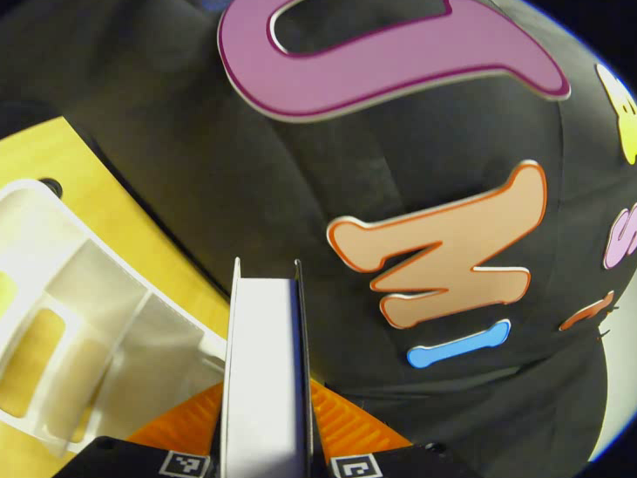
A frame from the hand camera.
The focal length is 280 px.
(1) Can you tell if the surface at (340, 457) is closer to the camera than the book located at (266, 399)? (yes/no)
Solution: yes
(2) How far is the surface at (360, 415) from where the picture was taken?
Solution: Roughly 9.2cm from the viewpoint.
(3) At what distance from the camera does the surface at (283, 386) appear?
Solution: Roughly 9.7cm from the viewpoint.
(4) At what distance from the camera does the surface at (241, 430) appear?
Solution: About 7.7cm from the camera.
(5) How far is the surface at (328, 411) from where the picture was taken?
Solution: Roughly 9.5cm from the viewpoint.
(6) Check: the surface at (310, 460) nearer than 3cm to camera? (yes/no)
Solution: no
